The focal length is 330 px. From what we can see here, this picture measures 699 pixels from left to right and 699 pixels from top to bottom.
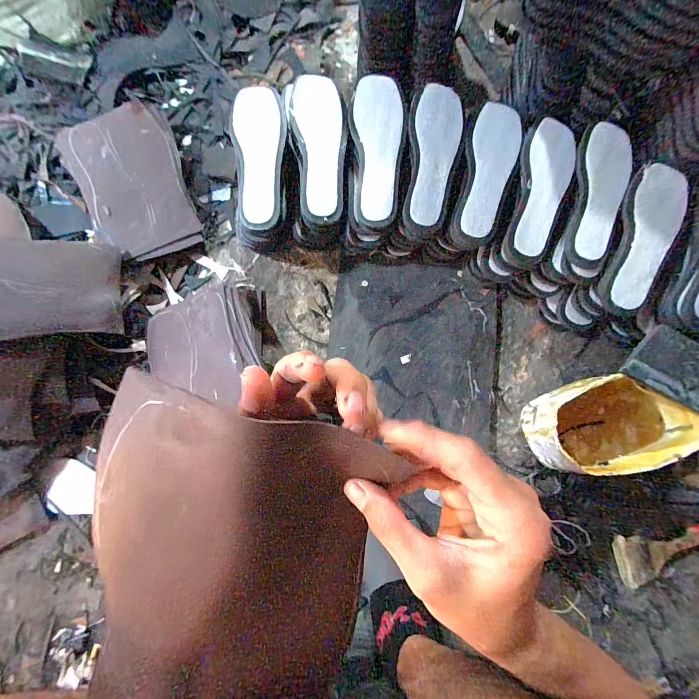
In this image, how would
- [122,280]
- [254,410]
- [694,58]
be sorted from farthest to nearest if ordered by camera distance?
[122,280], [694,58], [254,410]

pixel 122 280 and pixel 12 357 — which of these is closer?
pixel 12 357

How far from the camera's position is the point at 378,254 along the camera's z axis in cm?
61.4

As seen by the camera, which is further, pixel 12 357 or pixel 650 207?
pixel 12 357

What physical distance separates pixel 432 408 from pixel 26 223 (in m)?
0.832

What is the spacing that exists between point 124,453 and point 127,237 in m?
0.601

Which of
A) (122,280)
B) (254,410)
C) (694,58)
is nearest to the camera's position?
(254,410)

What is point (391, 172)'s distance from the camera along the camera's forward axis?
20.22 inches

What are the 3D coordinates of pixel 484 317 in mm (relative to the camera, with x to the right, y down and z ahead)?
(240, -56, 593)

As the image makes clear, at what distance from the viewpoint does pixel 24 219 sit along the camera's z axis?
644 mm

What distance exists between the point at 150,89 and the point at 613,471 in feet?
3.429

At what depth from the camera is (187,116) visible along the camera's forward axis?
26.77 inches

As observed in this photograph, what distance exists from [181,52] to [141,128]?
25.0 cm

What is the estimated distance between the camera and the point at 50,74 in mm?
689

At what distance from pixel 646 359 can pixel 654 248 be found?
0.524 ft

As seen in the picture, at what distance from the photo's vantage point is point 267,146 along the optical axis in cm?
51.5

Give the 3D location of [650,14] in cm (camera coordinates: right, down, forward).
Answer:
(41.3, -46.0, 46.0)

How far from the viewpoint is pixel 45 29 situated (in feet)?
2.181

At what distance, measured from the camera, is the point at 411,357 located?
22.92 inches

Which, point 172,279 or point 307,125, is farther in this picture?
point 172,279

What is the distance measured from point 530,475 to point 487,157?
507mm

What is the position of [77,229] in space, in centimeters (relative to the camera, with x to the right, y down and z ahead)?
(-53.7, -23.7, 66.7)

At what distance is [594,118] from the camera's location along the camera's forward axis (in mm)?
514
